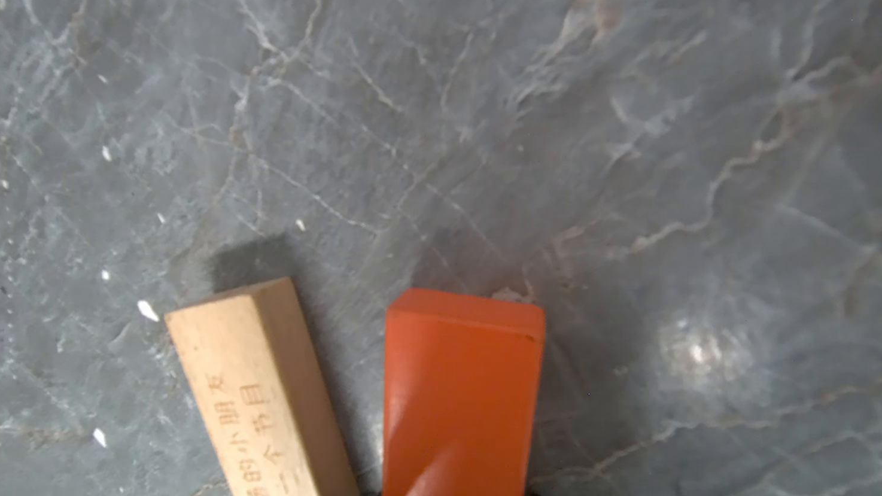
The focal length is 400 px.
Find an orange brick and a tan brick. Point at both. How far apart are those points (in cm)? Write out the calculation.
Orange brick: at (462, 419), depth ≈ 7.7 cm
Tan brick: at (249, 407), depth ≈ 9.2 cm
Difference across the image ≈ 4.8 cm
Depth difference = 9.2 − 7.7 = 1.5 cm
Total distance = √(difference across the image² + depth difference²) = √(4.8² + 1.5²) = 5.0 cm
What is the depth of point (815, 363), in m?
0.08
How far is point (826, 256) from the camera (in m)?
0.07
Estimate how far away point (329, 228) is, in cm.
9.4
